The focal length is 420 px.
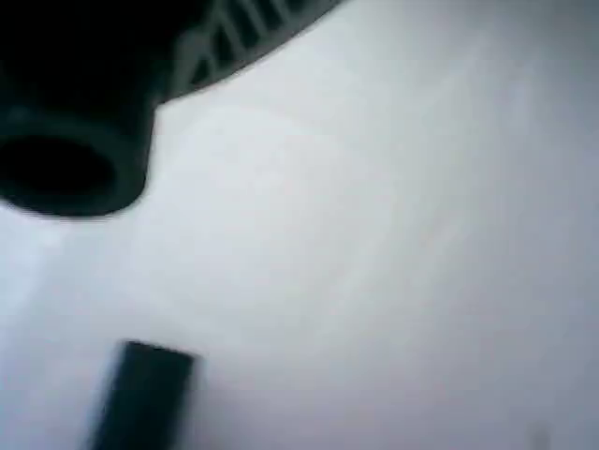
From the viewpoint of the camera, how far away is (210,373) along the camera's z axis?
0.251 m

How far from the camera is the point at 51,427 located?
0.801 ft

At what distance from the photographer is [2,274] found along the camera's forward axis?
230mm

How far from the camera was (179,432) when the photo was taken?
0.828 feet

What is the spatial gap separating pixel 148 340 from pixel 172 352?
0.60 inches

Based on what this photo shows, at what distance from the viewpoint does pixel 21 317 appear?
0.770 feet

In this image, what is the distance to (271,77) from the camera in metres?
0.229

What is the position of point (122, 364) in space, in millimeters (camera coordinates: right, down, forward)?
(-108, 80, 244)

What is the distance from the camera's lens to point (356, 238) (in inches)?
9.76

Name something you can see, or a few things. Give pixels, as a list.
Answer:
- black tubular sleeve [65,169]

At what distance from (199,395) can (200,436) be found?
0.026 metres

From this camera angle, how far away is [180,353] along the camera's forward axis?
24.6cm

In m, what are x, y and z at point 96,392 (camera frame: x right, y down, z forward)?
(-0.123, 0.096, 0.245)

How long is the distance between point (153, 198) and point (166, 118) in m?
0.044
